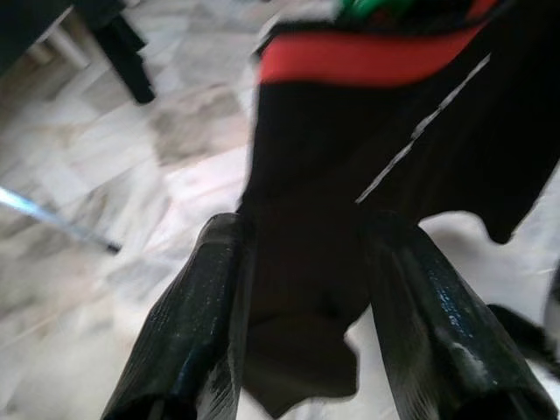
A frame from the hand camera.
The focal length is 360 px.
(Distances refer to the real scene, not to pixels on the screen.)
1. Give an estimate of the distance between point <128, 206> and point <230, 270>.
about 1081 millimetres
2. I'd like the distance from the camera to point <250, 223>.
about 92 millimetres
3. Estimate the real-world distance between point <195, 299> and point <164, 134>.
about 1172 millimetres
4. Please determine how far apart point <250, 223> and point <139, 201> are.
about 1042 millimetres
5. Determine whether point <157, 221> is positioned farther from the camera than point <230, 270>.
yes
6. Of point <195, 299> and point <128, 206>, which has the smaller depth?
point <195, 299>
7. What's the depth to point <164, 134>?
about 1143 millimetres
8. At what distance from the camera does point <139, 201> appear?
about 1046 millimetres
